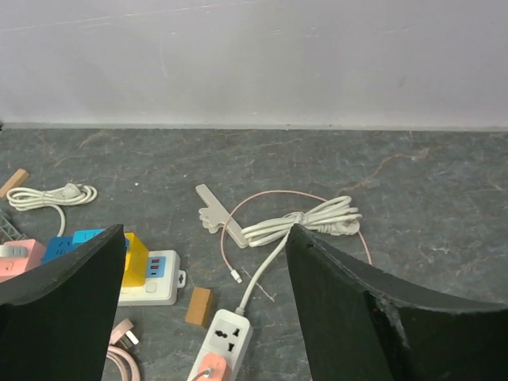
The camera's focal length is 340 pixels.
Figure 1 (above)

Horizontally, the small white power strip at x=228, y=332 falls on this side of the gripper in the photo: right
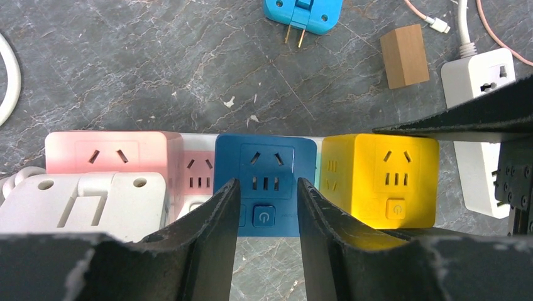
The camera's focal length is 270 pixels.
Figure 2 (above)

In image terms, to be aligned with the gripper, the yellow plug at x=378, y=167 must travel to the left.
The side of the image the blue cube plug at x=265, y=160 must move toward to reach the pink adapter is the left.
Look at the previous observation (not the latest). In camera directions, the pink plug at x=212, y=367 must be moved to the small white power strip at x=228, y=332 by 1 inch right, 1 inch up and 2 inches forward.
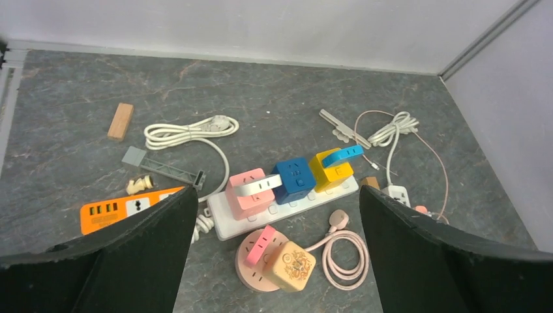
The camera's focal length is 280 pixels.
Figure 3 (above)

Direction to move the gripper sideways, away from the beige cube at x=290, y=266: left.
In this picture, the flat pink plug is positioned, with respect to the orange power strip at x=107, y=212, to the right.
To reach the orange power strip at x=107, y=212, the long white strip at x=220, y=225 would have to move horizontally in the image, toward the left.
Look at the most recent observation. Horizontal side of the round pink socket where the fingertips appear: right
